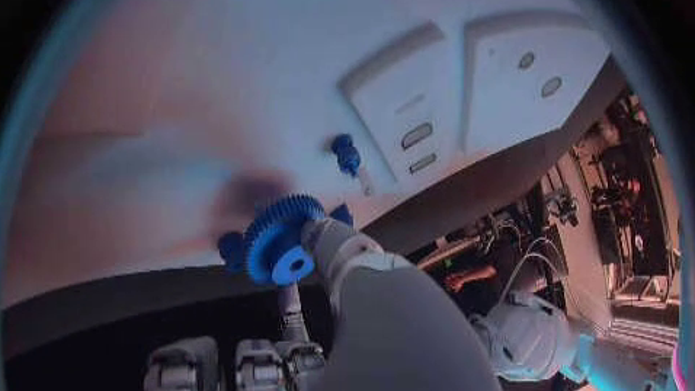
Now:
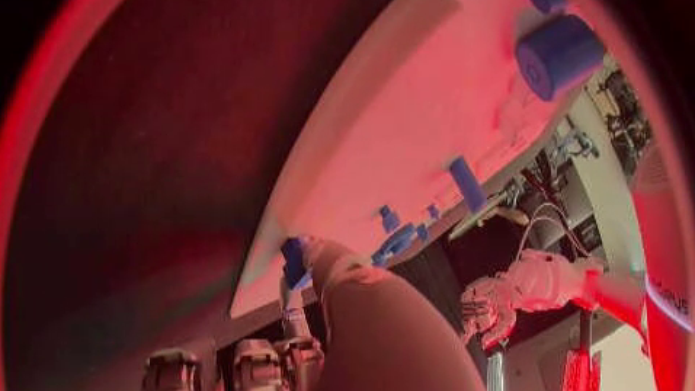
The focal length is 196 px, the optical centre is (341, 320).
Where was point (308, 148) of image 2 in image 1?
out of view
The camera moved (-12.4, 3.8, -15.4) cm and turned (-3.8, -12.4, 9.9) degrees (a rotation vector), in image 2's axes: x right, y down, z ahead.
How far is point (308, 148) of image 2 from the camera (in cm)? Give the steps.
Match in image 1: out of view, so can't triangulate
Estimated depth ≈ 6.8 cm
